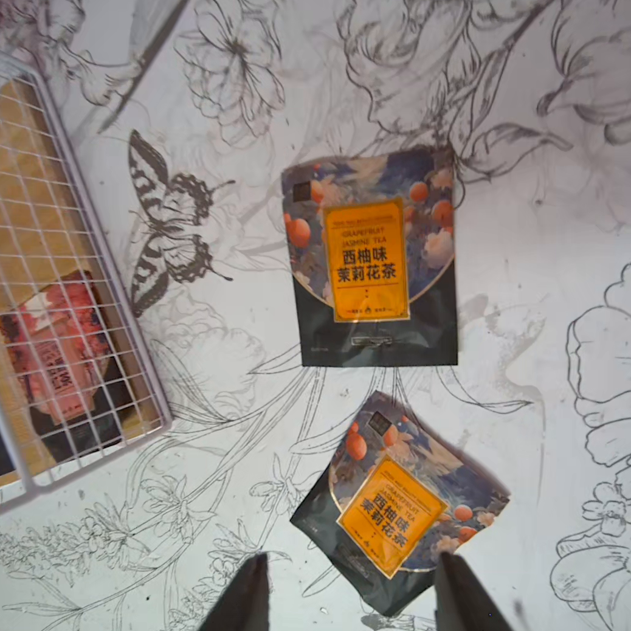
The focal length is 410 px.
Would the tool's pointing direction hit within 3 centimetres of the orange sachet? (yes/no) no
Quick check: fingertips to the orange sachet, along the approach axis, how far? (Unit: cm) In the pointing direction, the distance still to close between the jaws and the orange sachet is 8.3 centimetres.
